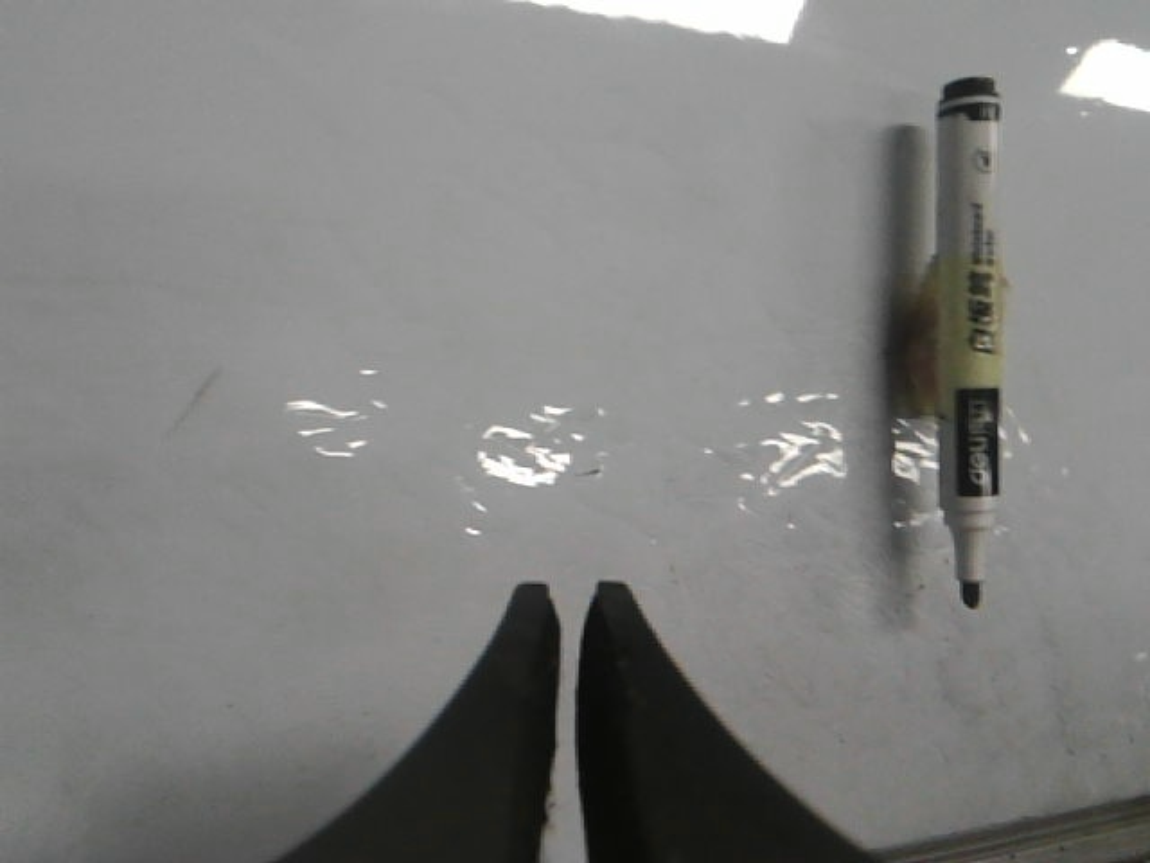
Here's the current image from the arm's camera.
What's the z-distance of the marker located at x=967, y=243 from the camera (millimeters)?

230

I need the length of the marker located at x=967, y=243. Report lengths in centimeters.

13.7

